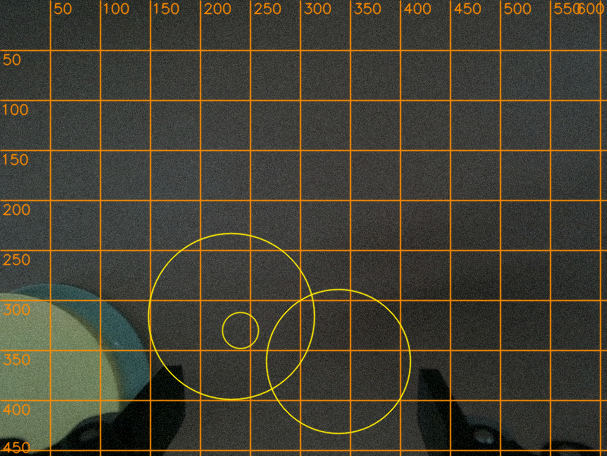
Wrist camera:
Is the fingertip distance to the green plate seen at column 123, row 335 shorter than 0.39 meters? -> yes
